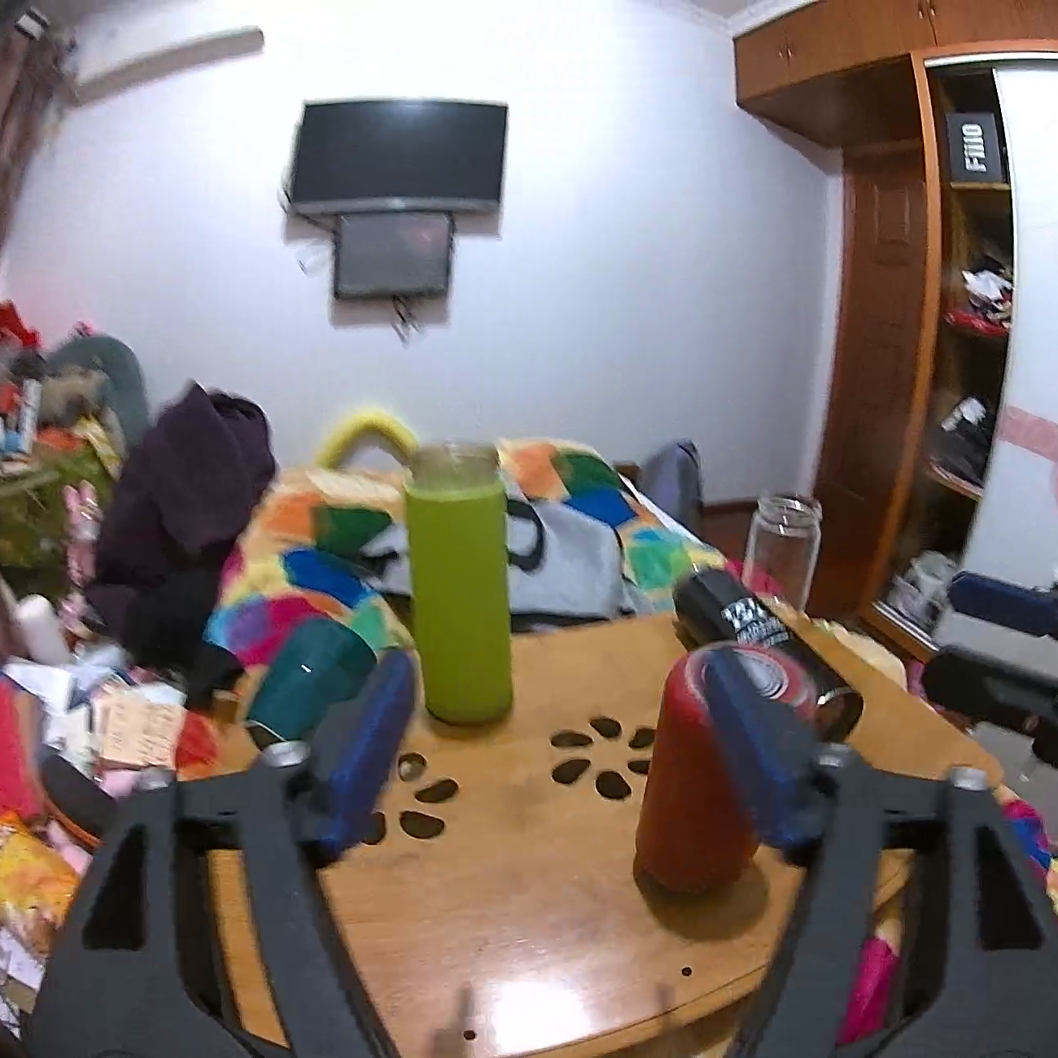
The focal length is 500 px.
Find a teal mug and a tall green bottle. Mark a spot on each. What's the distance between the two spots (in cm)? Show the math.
Teal mug: pixel (308, 676), depth ~ 27.0 cm
Tall green bottle: pixel (458, 586), depth ~ 29.1 cm
Gap in the image plane ~ 11.1 cm
Depth gap = 29.1 - 27.0 = 2.1 cm
Distance = sqrt(gap in the image plane**2 + depth gap**2) = sqrt(11.1**2 + 2.1**2) = 11.3 cm
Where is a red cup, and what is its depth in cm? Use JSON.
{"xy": [688, 788], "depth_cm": 16.3}
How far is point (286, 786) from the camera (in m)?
0.06
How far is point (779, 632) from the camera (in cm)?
32.7
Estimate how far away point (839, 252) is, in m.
2.04
